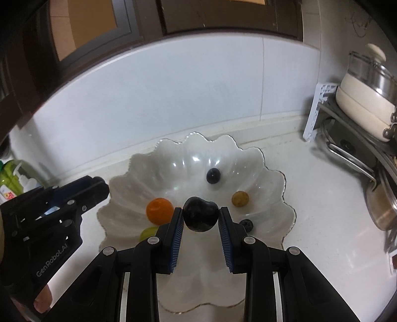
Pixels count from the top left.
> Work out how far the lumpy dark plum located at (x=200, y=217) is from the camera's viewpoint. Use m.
approximately 0.109 metres
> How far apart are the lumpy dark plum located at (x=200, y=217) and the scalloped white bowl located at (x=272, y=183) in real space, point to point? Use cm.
approximately 14.7 centimetres
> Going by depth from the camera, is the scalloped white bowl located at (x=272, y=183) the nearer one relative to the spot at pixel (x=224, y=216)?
no
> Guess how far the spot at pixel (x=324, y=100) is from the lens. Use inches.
approximately 9.1 inches
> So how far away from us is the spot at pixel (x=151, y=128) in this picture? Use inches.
approximately 11.5 inches
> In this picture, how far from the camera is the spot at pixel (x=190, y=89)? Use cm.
approximately 25.2 centimetres
